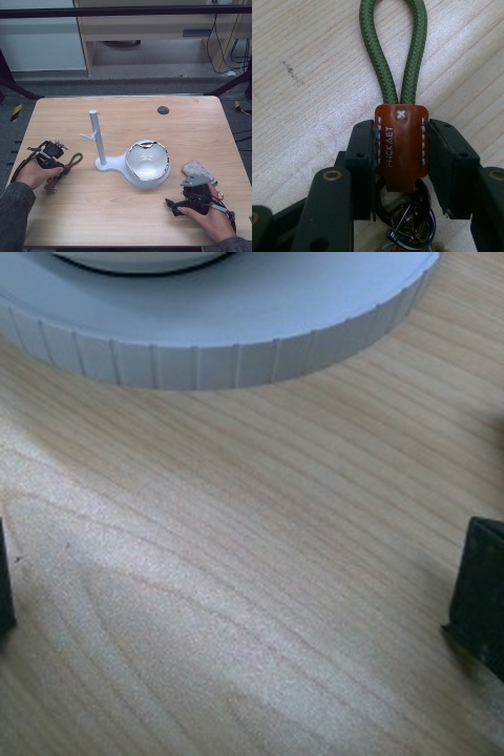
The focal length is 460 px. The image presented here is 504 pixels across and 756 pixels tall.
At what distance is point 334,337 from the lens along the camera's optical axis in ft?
0.399

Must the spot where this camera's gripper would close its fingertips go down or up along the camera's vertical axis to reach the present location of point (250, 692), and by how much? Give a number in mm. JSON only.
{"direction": "down", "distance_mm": 30}

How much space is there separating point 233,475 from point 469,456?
59 millimetres

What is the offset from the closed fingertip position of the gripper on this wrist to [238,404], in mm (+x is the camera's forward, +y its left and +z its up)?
(9, -3, 33)

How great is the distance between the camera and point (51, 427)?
0.365 feet

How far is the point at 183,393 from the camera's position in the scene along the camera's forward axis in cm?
12.1

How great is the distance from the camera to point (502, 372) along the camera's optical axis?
0.136 metres

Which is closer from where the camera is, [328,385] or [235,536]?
[235,536]

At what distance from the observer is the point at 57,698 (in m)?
0.084

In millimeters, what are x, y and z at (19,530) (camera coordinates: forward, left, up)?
(98, 53, -6)

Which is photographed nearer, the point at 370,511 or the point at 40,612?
the point at 40,612

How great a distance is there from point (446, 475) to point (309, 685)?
0.061m

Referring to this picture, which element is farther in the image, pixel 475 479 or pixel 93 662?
pixel 475 479

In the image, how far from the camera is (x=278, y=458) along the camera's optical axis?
0.115 meters

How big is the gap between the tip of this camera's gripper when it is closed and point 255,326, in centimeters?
5.1

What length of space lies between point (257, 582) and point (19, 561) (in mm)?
52

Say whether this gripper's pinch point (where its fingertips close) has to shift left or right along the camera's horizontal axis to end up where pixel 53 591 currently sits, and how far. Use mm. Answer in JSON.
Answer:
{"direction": "left", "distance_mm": 36}

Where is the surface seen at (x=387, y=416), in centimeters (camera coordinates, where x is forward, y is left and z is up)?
(12.4, -3.5, 2.3)

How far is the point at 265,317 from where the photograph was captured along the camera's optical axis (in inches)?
4.62

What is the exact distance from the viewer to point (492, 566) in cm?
8.2

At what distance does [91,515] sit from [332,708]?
0.065 meters

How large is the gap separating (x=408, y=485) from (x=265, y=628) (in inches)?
1.96

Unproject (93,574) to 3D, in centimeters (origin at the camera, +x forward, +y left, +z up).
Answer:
(9.5, 3.4, -1.5)

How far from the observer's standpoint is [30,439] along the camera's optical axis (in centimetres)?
10.9

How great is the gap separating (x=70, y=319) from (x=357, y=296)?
0.075 meters
